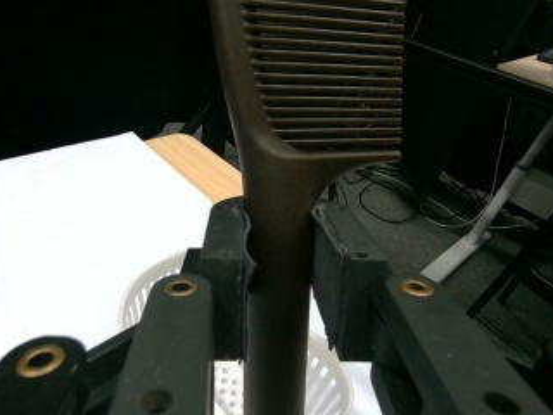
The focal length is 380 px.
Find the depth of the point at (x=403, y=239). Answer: The camera is separated from the point at (x=403, y=239) by 1549 mm.
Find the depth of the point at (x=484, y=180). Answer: The camera is separated from the point at (x=484, y=180) by 1688 mm.
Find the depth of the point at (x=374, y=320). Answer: The camera is separated from the point at (x=374, y=320) by 73 mm.
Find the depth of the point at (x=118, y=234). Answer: The camera is separated from the point at (x=118, y=234) by 379 mm.
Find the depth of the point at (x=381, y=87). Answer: The camera is separated from the point at (x=381, y=87) by 92 mm.
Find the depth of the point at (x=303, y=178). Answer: The camera is separated from the point at (x=303, y=178) by 88 mm.
